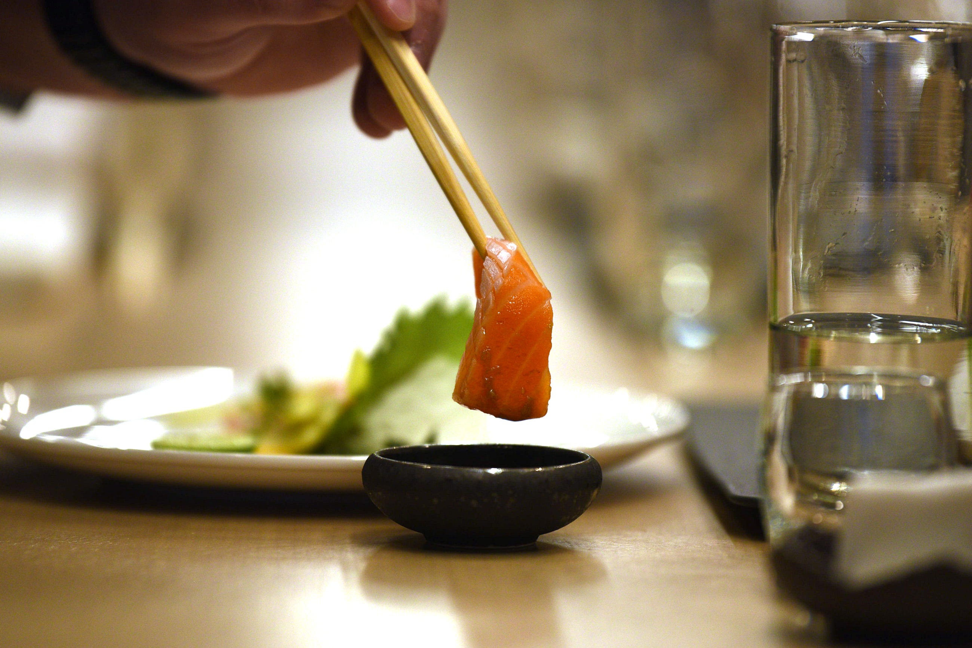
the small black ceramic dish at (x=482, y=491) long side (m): 0.073
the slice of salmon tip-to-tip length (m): 0.056
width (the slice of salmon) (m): 0.026
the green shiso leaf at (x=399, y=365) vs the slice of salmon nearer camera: slice of salmon
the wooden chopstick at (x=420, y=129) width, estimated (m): 0.007
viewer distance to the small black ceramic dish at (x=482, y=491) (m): 0.507
